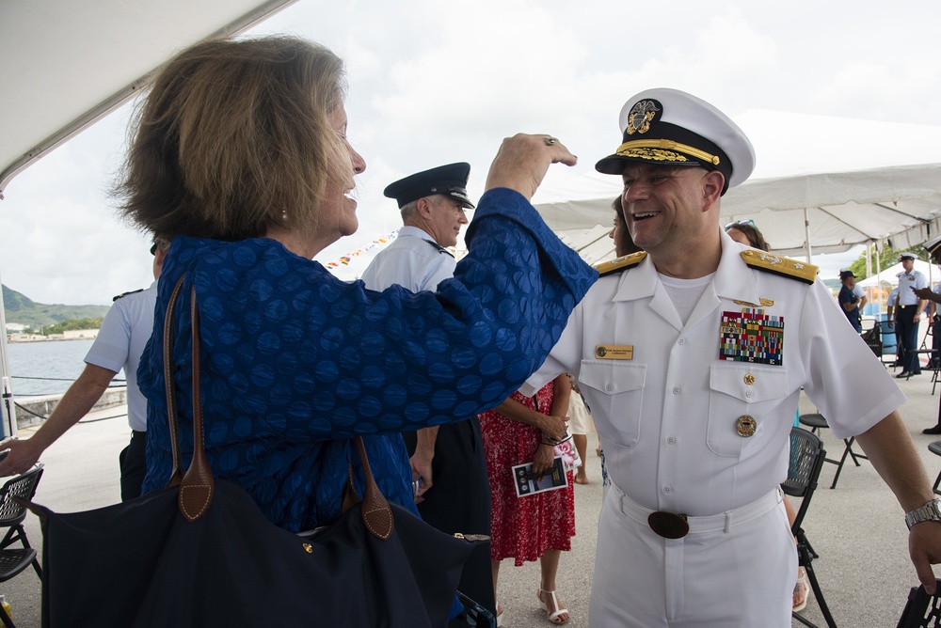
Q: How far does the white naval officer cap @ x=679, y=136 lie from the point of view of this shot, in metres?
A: Depth: 1.59 meters.
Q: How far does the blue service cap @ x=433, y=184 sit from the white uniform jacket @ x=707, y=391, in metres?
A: Estimated: 1.32 meters.
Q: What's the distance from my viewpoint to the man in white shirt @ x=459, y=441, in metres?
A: Estimated at 2.21 meters.
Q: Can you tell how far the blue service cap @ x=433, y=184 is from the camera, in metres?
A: The blue service cap @ x=433, y=184 sits about 2.55 meters away.
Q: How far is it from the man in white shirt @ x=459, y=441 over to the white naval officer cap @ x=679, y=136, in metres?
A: About 1.03 meters.
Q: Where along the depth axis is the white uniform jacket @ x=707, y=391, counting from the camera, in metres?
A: 1.50 meters, roughly.
